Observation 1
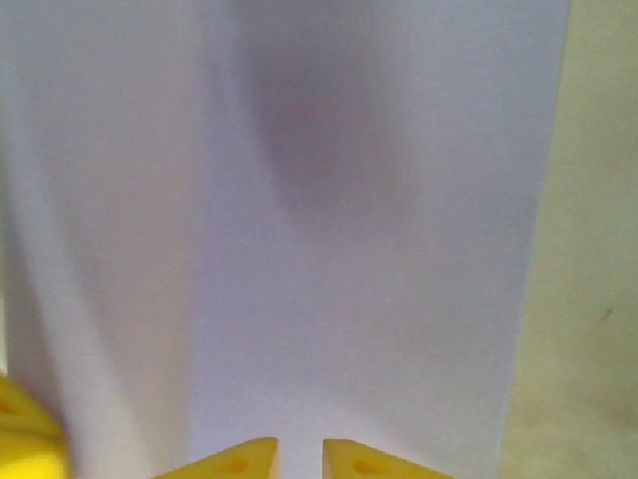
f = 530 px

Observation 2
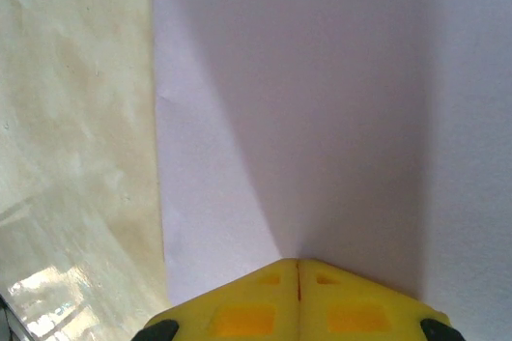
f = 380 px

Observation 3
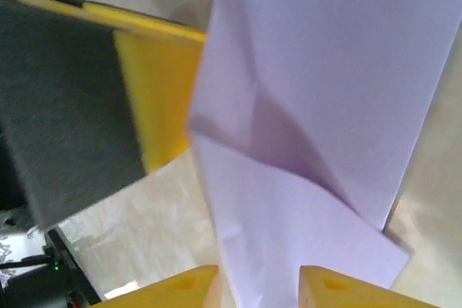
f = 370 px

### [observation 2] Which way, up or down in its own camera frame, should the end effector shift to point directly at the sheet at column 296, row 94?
Up.

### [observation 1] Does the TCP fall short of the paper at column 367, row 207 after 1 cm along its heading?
Yes.

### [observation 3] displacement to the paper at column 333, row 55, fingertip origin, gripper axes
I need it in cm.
2.2 cm right, 4.8 cm up and 4.1 cm forward.

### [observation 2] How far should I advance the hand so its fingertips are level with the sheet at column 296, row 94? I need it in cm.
About 0.7 cm.

